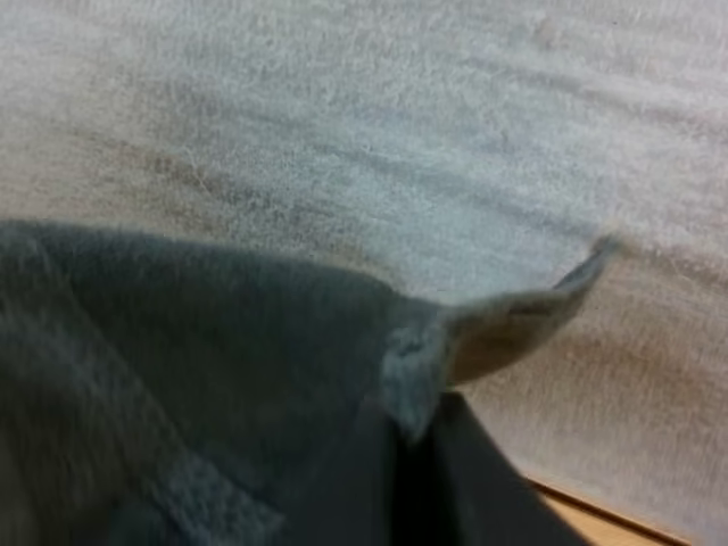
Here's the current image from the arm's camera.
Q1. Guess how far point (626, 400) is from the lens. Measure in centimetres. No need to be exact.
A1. Somewhere near 38 centimeters.

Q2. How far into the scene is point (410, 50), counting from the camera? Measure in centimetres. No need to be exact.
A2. Somewhere near 42 centimeters.

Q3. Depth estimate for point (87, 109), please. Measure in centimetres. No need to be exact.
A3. 48 centimeters, roughly.

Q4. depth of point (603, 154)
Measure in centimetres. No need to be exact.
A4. Roughly 38 centimeters.

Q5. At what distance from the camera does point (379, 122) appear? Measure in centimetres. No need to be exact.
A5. Roughly 42 centimeters from the viewpoint.

